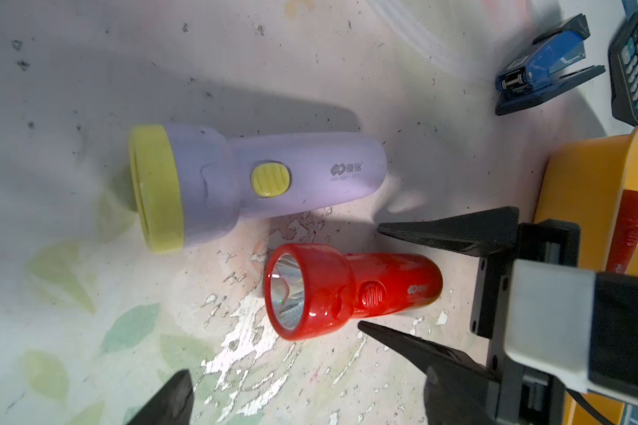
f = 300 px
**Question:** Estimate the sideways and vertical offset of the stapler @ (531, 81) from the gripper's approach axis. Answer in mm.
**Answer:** Right 193 mm; up 61 mm.

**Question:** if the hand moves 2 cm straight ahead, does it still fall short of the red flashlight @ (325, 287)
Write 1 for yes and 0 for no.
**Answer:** 1

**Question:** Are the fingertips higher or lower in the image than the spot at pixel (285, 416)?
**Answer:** Higher.

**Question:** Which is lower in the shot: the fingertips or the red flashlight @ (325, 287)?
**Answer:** The fingertips.

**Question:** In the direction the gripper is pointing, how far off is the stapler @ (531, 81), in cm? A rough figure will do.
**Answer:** Roughly 21 cm.

